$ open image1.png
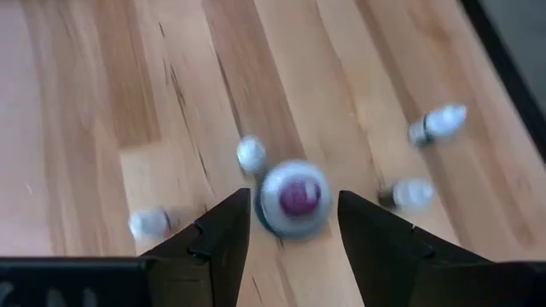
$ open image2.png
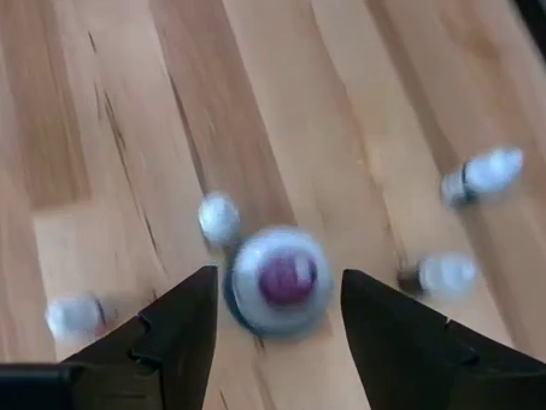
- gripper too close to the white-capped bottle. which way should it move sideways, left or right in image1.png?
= left
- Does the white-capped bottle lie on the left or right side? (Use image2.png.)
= right
